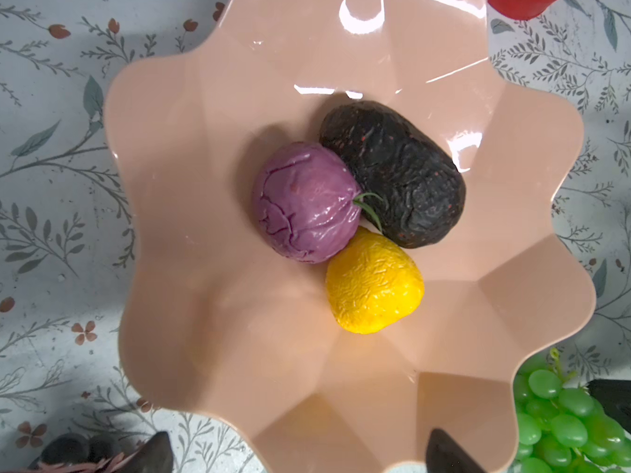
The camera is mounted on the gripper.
If I tell the robot to shift its gripper rightward in the camera frame, will that help it reach the yellow lemon?
(1) yes (2) no
Answer: (1)
Rejecting the object shown lower in the frame, which of the yellow lemon or the purple fruit at pixel x=304, y=201 would be chosen?
(1) the purple fruit (2) the yellow lemon
Answer: (1)
If a loop walks image rows from top to bottom, which of the dark avocado or the yellow lemon does it hit first?
(1) the dark avocado (2) the yellow lemon
Answer: (1)
